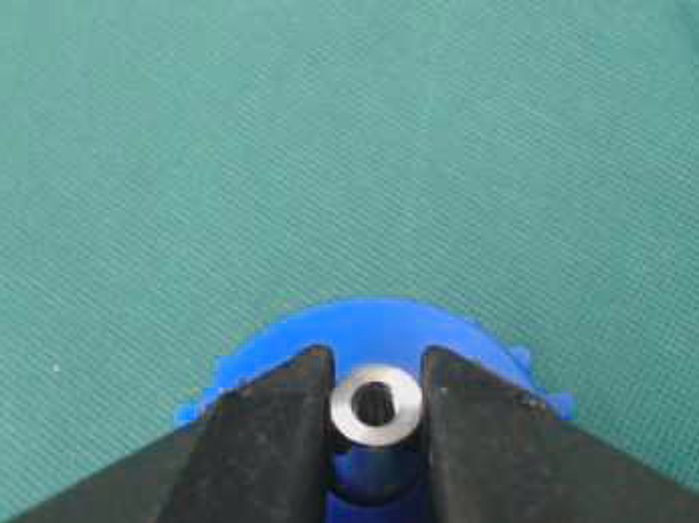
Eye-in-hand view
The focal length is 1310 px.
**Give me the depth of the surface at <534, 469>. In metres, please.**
0.110 metres.

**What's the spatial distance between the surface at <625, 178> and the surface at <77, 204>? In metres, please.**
0.103 metres.

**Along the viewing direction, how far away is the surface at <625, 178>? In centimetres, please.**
24.6 centimetres.

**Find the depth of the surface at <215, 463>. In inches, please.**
4.4 inches.

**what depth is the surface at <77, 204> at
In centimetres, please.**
24.9 centimetres.

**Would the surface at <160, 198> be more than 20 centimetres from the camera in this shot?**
Yes.

